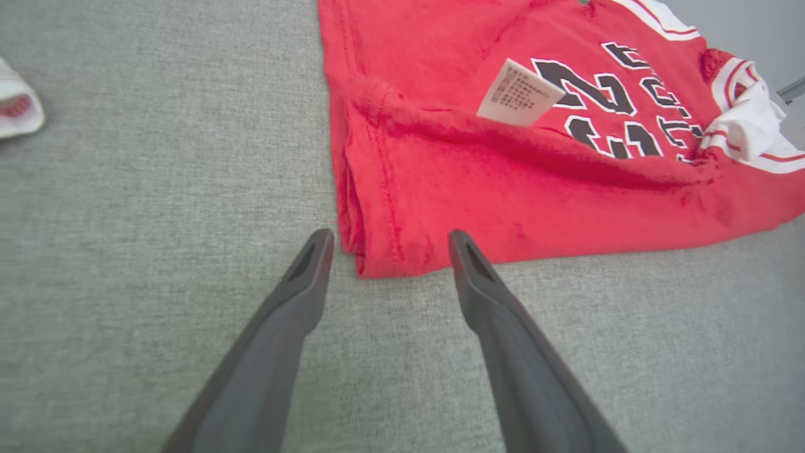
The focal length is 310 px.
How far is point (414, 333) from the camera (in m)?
0.12
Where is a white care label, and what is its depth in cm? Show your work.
Location: (519, 93)
Endpoints: (507, 124), (536, 75)
Apparent span = sqrt((536 - 507)^2 + (124 - 75)^2) = 57 px
Real span: about 2.6 cm
Distance from the camera = focal length * real span / apparent span = 310 * 2.6 / 57 = 14.1 cm
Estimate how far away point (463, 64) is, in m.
0.18
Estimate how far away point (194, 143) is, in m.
0.12
